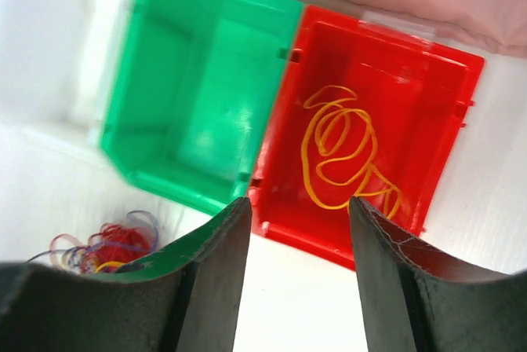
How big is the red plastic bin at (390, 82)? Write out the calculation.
Real size: about 17.4 cm
Opposite edges: (324, 257), (396, 32)
Apparent size = sqrt((396 - 324)^2 + (257 - 32)^2) = 236 px
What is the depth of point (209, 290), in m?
0.08
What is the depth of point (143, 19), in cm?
24.2
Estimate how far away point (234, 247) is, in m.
0.11
